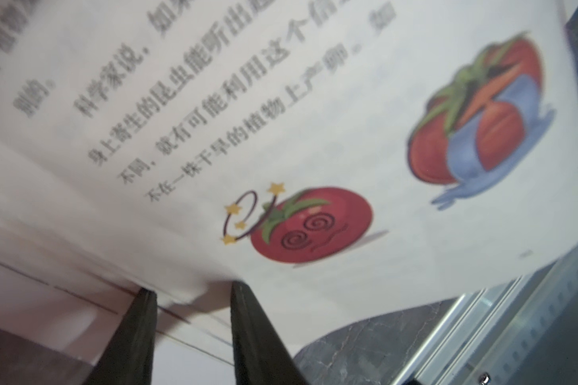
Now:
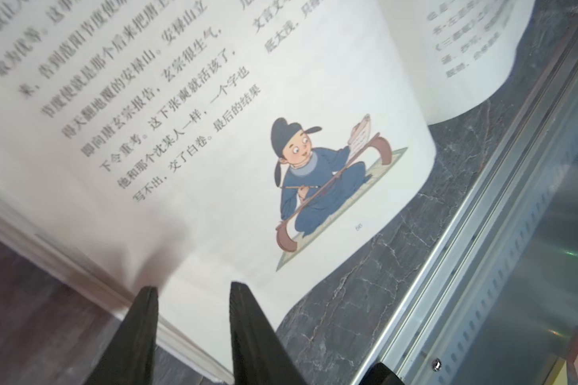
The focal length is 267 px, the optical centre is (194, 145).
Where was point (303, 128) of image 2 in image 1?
moved
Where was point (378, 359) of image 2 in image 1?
[413, 375]
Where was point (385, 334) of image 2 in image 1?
[423, 350]
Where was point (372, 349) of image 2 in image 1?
[405, 367]
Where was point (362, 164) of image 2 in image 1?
moved
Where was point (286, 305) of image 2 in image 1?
[296, 339]
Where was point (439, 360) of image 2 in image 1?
[488, 374]
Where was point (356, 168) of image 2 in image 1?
moved
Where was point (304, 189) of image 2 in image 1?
moved
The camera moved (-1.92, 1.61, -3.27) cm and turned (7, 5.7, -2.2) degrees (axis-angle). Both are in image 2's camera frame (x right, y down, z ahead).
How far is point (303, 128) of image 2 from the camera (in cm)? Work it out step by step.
Match in image 1: it moved, so can't triangulate
Depth ~ 11.6 cm
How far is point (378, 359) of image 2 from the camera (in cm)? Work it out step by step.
Match in image 1: (413, 375)
Lens distortion: small, but non-square pixels can throw off triangulation
Depth ~ 19.6 cm
